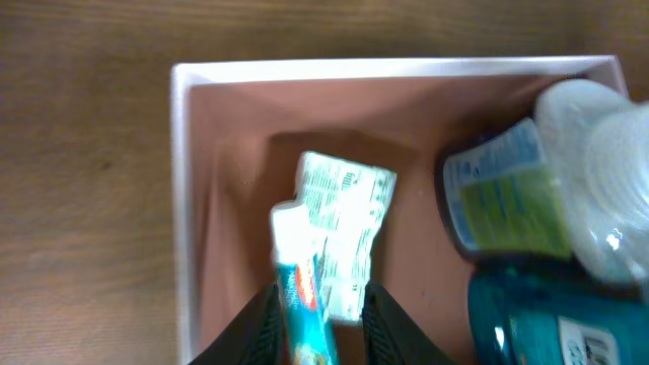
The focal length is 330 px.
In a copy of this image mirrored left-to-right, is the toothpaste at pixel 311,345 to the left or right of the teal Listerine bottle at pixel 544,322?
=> right
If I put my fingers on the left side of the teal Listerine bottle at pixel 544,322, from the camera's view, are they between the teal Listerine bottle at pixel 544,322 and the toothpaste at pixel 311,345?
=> yes
